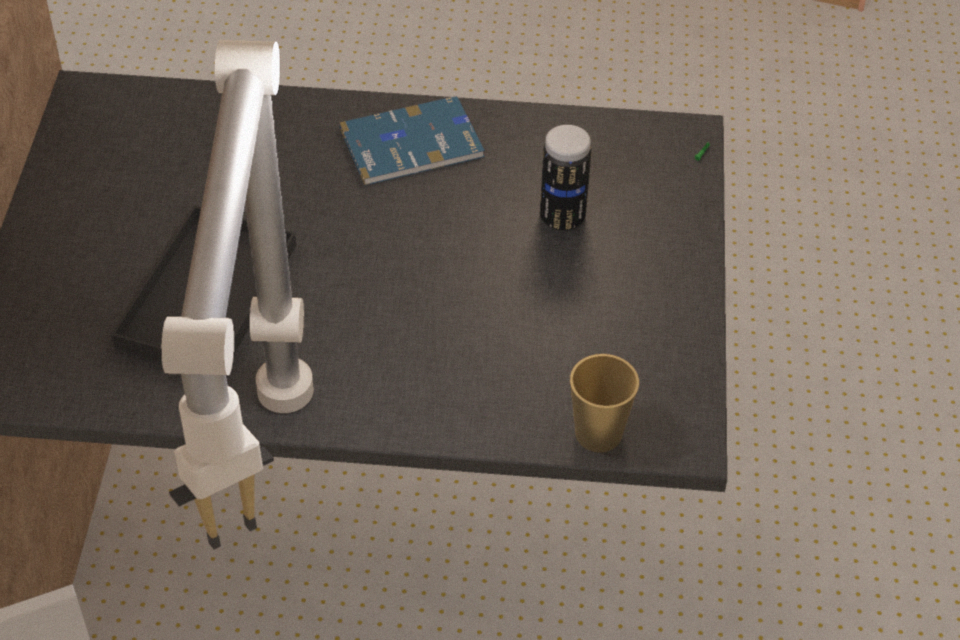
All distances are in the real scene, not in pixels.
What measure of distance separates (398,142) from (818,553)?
1075 mm

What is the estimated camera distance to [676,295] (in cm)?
233.1

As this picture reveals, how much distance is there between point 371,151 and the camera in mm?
2487

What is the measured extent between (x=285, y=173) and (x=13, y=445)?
1.875 ft

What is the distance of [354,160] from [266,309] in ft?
1.617

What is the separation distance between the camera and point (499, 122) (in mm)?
2550

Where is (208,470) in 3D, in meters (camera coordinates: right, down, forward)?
(-0.269, 0.149, 1.692)

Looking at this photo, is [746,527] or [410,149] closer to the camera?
[410,149]

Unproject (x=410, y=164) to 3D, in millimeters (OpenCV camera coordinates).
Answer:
(-100, -225, 2471)

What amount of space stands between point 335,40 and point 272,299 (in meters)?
1.891

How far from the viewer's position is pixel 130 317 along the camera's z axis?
7.461ft

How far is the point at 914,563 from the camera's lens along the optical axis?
9.691ft

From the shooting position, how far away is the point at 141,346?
2.233 meters

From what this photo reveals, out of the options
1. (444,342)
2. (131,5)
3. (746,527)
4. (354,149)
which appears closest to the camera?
(444,342)

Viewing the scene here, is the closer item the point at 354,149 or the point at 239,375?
the point at 239,375

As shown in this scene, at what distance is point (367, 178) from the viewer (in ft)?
8.043

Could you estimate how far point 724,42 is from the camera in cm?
384.5
